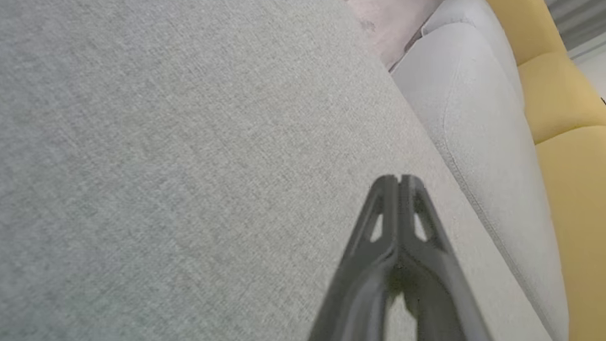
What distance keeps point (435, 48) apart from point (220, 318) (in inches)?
44.26

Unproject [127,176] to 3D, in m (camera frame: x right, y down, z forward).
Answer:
(-0.059, 0.002, 0.159)

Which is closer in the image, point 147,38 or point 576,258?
point 147,38

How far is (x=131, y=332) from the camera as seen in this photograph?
141 millimetres

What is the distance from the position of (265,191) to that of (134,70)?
73mm

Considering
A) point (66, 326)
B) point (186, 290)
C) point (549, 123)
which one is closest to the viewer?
point (66, 326)

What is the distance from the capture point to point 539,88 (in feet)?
6.391

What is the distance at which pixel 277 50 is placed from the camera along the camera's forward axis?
25.8 centimetres

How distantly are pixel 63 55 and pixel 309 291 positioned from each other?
0.134m

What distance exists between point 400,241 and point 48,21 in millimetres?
152

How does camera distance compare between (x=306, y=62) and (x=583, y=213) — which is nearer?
(x=306, y=62)

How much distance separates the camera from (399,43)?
5.735ft

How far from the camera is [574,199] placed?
1.126m

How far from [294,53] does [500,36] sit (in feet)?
6.852

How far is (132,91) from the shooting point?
6.86 inches

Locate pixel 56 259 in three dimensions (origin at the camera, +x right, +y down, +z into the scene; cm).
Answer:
(-7.0, 2.6, 13.6)

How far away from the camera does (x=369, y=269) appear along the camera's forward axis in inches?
2.88

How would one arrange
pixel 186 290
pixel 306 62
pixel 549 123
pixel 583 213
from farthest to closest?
pixel 549 123, pixel 583 213, pixel 306 62, pixel 186 290

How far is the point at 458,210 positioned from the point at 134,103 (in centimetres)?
31.3

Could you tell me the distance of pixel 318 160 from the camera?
0.239m

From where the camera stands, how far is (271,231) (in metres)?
0.193

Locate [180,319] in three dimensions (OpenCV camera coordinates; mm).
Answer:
(-40, 51, 153)

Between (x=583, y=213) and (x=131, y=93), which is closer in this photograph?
(x=131, y=93)
